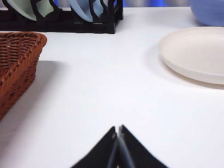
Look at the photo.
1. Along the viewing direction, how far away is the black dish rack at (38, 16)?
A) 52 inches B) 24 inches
B
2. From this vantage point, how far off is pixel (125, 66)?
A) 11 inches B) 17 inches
B
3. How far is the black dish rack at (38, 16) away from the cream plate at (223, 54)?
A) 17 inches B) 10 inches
A
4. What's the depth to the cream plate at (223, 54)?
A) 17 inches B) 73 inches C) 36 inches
A
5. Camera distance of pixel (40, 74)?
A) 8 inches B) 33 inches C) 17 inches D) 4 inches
C
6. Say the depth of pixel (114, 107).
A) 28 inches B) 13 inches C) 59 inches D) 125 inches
B
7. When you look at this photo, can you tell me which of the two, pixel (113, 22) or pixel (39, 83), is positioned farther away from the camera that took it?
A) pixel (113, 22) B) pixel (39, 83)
A
